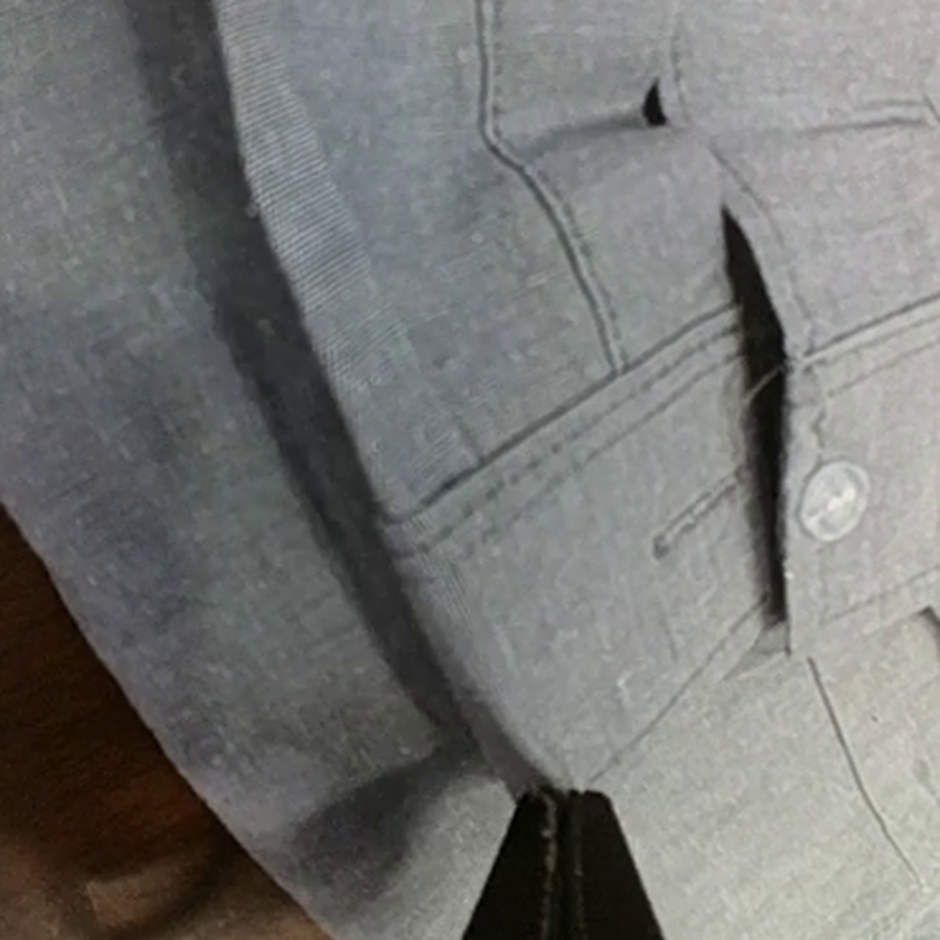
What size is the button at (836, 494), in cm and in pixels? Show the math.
Real size: about 1.1 cm
Opposite edges: (822, 538), (847, 464)
Size in the image = sqrt((847 - 822)^2 + (538 - 464)^2) = 78 px
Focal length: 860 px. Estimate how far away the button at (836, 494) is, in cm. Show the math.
Depth = focal length * real size / size in the image = 860 * 1.1 / 78 = 12.1 cm
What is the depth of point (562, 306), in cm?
9.6
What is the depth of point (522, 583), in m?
0.096
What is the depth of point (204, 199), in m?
0.087
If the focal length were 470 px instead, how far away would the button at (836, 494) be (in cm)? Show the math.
Depth = focal length * real size / size in the image = 470 * 1.1 / 78 = 6.6 cm
